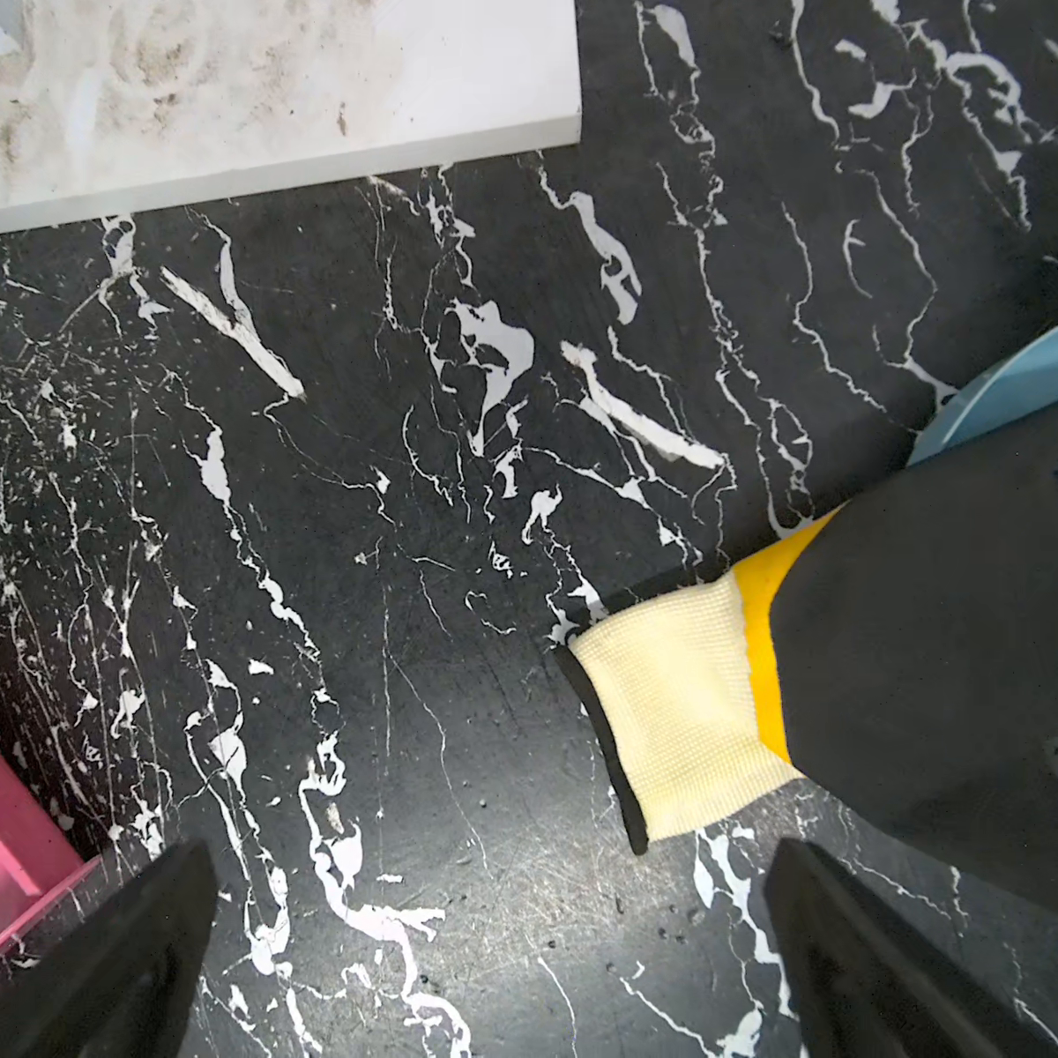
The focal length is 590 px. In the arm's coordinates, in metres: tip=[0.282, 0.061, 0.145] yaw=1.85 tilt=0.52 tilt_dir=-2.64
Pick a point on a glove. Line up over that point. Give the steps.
Glove: pixel (953, 641)
Going straight down, the gripper lands at: (542, 693)
Error right in the image ≈ 0.129 m
Error up in the image ≈ 0.025 m
Image right, in the arm's axes = (cos(yaw), sin(yaw)) = (cos(1.85), sin(1.85)) = (-0.276, 0.961)
Image up, in the arm's axes = (-sin(yaw), cos(yaw)) = (-0.961, -0.276)
Move = error right × image right + error up × image up = 0.129 × (-0.276, 0.961) + 0.025 × (-0.961, -0.276) = (-0.060, 0.117) m
Target = tip + move = (0.282, 0.061) + (-0.060, 0.117) = (0.222, 0.178) m
Length of the move = √((-0.060)² + 0.117²) = 0.131 m
Lined up already (within 0.02 m)? 0.131 ≥ 0.02, so no
